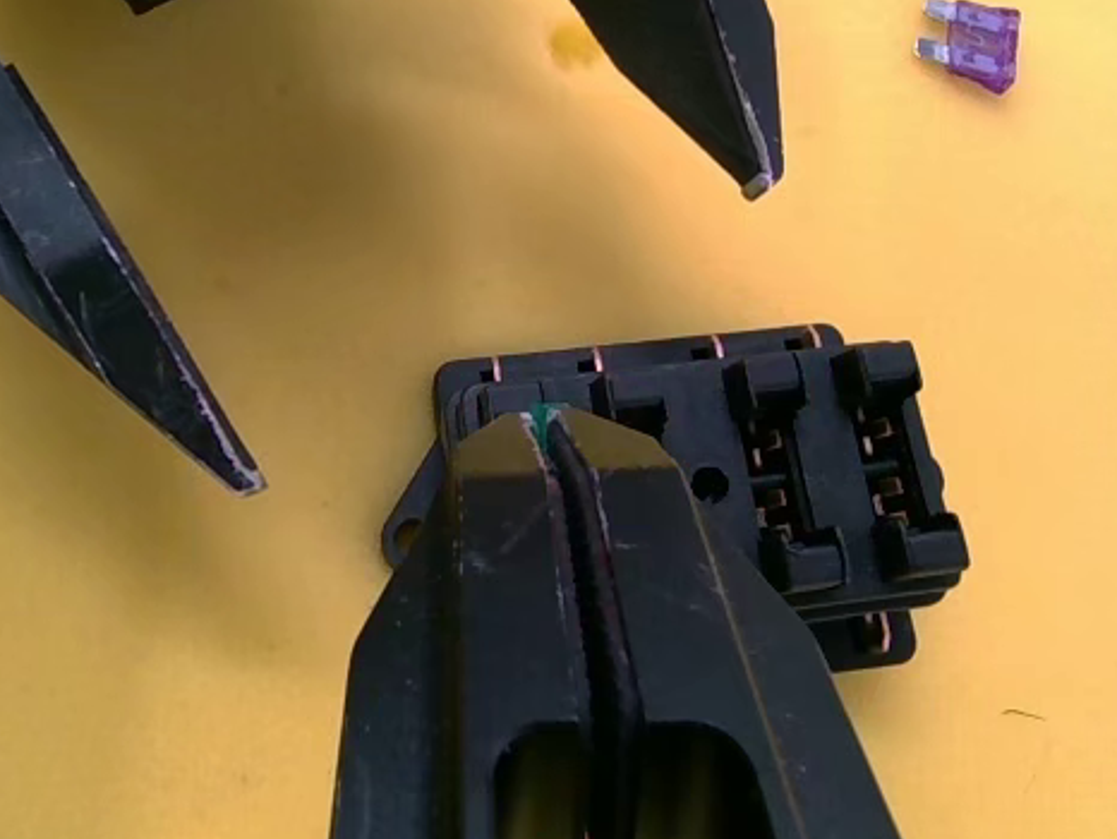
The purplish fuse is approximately 2 cm in width.
